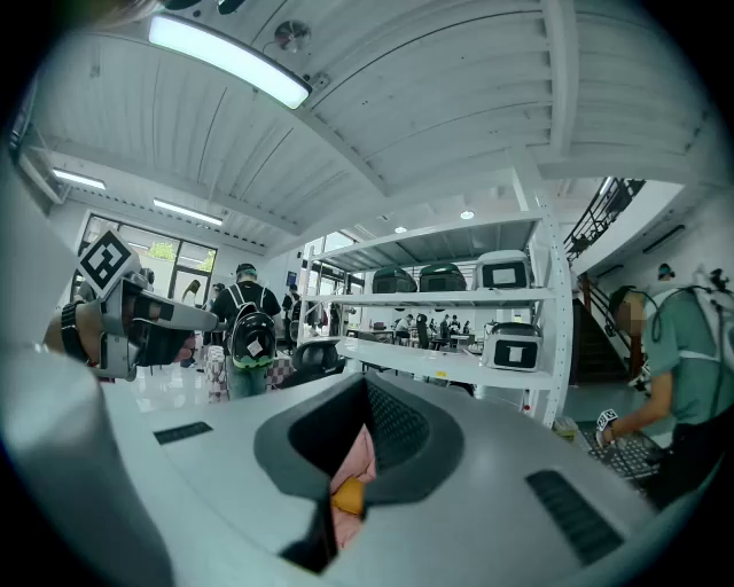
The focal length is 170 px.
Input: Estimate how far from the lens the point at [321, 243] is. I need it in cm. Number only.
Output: 557.2
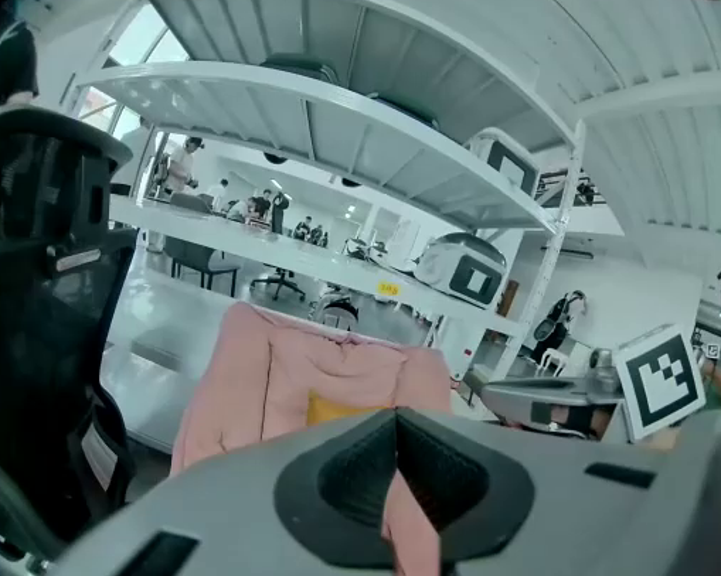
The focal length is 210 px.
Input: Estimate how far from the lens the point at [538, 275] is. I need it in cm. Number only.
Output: 66.1
